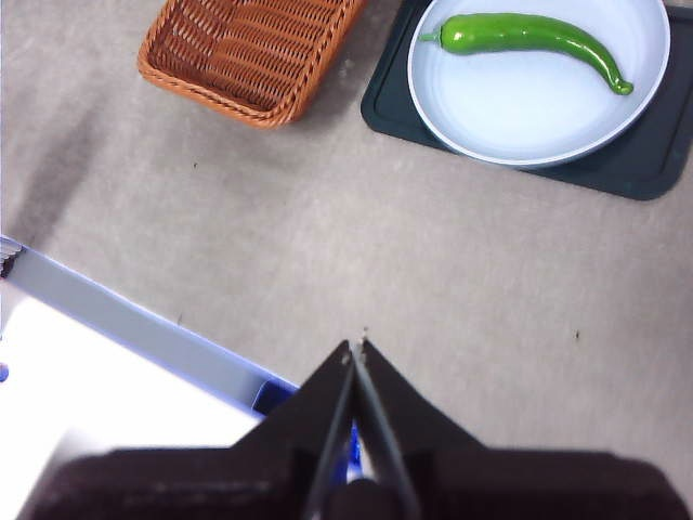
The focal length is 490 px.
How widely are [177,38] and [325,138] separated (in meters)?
0.198

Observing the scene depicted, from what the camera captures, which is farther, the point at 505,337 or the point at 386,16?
the point at 386,16

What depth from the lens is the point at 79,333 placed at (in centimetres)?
49.7

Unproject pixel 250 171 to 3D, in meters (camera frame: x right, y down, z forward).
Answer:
(-0.104, -0.086, 0.486)

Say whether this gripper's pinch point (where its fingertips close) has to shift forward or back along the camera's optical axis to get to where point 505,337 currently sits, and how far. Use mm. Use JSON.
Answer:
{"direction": "forward", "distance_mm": 256}

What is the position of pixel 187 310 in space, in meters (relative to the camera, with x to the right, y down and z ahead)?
(-0.160, 0.050, 0.468)

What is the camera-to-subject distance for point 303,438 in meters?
0.081

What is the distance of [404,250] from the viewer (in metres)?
0.420

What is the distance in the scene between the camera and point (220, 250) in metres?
0.474

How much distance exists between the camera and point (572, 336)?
1.200ft

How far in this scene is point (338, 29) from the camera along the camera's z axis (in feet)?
1.371

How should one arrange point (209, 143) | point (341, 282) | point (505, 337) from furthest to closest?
point (209, 143) → point (341, 282) → point (505, 337)

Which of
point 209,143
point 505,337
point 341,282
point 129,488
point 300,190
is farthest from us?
point 209,143

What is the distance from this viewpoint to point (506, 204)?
15.91 inches

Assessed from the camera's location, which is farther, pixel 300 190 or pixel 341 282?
pixel 300 190

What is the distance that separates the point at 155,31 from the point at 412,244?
13.52 inches

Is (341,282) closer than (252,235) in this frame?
Yes

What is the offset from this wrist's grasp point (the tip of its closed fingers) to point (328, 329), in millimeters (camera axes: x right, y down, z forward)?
(-24, 32, 300)

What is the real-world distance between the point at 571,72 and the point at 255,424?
1.309ft

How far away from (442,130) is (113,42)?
1.405ft

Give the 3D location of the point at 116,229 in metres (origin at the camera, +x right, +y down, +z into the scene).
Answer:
(-0.252, -0.031, 0.518)

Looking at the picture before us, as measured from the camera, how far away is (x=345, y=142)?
1.515ft

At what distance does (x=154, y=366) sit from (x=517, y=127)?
39.3 cm

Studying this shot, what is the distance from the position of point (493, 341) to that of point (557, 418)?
6.9 centimetres

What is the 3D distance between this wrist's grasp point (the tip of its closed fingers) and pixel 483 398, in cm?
27.9

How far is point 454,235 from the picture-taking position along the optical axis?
1.347 feet

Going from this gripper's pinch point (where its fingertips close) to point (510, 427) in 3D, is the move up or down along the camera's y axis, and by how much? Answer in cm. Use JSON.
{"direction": "down", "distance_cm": 9.6}
